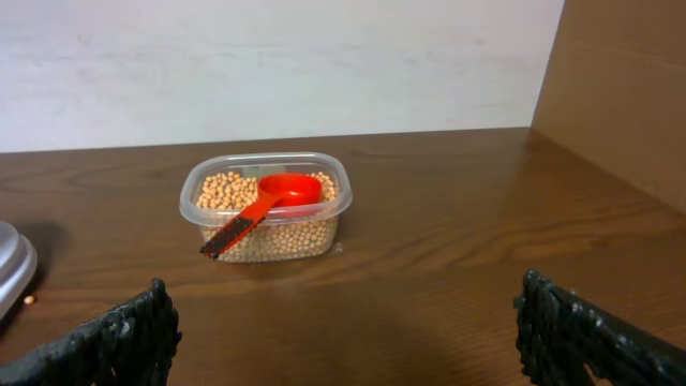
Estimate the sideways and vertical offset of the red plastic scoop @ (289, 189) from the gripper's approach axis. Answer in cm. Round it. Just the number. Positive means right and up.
[-5, -8]

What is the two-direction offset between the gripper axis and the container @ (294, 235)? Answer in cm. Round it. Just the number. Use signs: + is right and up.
[-4, -10]

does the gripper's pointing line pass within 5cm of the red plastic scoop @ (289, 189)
No

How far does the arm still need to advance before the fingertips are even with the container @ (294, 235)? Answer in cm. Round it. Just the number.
20

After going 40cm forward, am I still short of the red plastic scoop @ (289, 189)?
No

